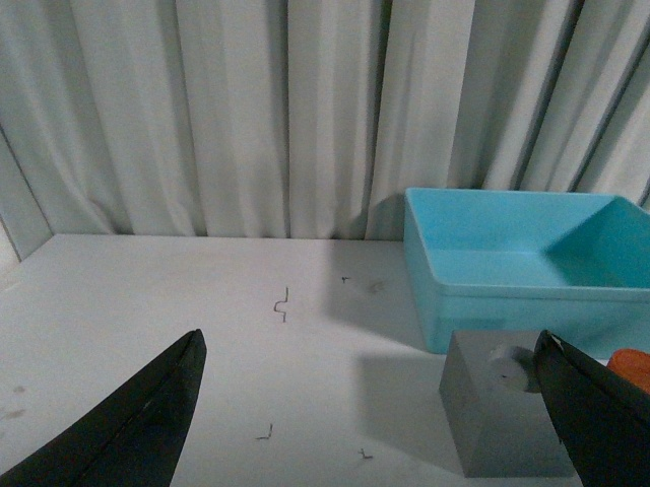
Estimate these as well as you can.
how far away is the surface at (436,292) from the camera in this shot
The z-distance from the camera to the surface at (436,292) is 0.400 metres.
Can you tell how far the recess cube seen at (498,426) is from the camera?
From where the picture was taken, the recess cube seen at (498,426) is about 0.293 metres away.
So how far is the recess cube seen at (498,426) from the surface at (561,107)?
The straight-line distance between the recess cube seen at (498,426) and the surface at (561,107) is 0.443 metres.
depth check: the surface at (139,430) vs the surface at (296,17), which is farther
Out of the surface at (139,430) and the surface at (296,17), the one further from the camera is the surface at (296,17).
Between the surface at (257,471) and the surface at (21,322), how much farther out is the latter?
The front-to-back separation from the surface at (257,471) back to the surface at (21,322) is 0.149 metres.
